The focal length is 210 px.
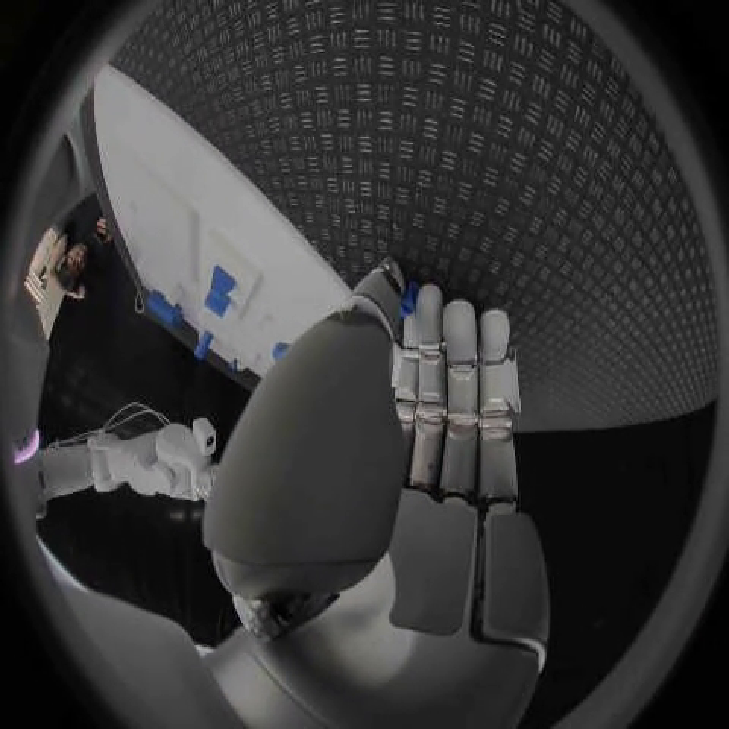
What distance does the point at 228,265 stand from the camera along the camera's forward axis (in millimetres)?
147

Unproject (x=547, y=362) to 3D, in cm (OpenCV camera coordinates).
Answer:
(14.2, -0.2, 12.5)

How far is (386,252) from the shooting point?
11.2 centimetres

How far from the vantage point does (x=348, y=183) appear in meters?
0.086

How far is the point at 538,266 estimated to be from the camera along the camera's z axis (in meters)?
0.081

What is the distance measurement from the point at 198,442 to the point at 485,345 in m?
0.460

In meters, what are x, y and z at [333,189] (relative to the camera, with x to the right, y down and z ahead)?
(-0.017, -0.073, 0.091)

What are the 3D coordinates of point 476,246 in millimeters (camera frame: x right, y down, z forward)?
(56, -49, 90)

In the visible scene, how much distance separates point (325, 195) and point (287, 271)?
6.3 cm

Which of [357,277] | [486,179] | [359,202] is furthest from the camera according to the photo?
[357,277]

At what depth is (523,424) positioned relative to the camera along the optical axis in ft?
0.697

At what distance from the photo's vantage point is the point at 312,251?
125mm

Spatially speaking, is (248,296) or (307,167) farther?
(248,296)

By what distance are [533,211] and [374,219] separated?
3.11 inches

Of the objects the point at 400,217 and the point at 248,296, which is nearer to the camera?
the point at 400,217

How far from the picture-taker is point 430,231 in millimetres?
93

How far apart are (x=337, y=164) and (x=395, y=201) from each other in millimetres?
31

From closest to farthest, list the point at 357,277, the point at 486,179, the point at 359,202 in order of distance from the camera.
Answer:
the point at 486,179 → the point at 359,202 → the point at 357,277

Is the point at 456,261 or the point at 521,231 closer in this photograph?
the point at 521,231

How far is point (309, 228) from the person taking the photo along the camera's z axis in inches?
4.46

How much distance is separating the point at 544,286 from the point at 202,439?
1.567ft

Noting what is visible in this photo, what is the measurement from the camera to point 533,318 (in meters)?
0.105

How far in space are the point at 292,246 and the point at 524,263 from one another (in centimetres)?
13.9
